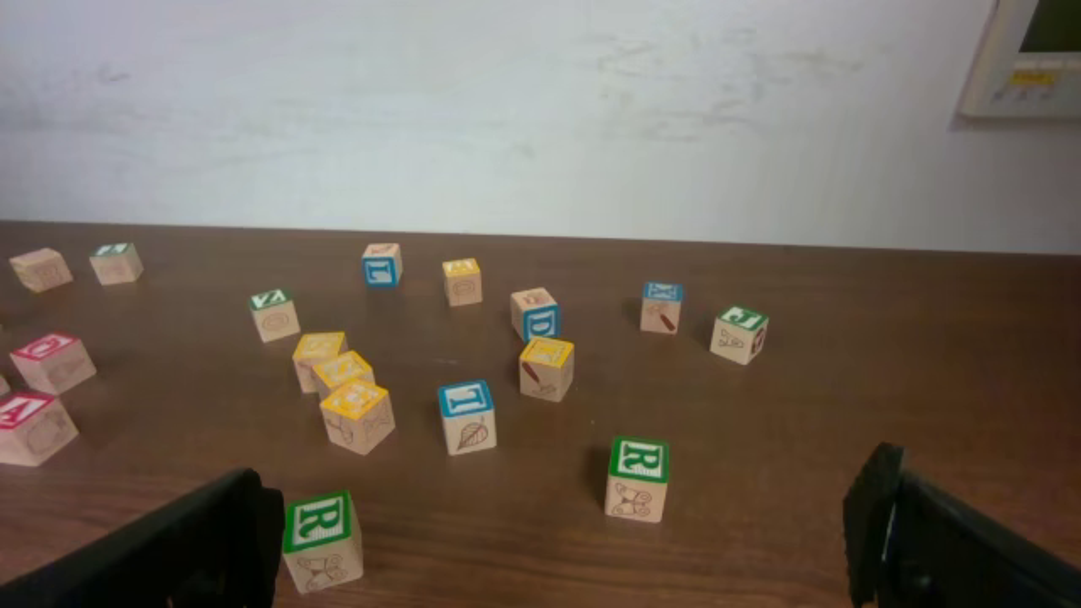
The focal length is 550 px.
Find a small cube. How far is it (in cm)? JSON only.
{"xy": [740, 323], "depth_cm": 41.3}
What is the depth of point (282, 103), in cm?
58.3
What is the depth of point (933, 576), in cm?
7.4
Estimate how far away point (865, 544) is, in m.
0.09
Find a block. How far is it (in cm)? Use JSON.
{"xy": [635, 495], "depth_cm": 28.4}
